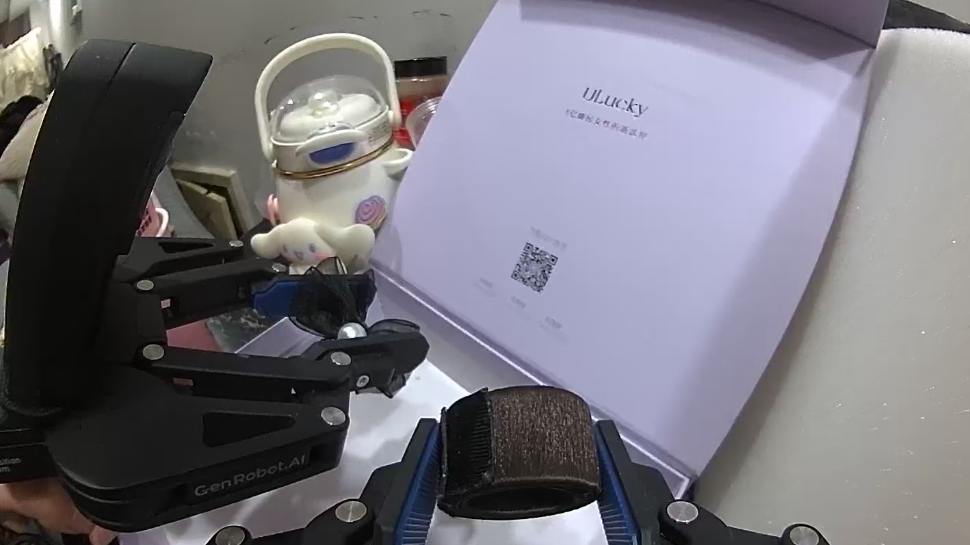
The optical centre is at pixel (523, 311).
Using the camera axes x right, y down, z forward, what are the x, y, z coordinates of the white kettle in inches? (-4.1, -3.8, 7.7)
Camera-frame coordinates of the dark brown bristly roller (x right, y down, z forward), in inches? (0.0, 1.2, 3.6)
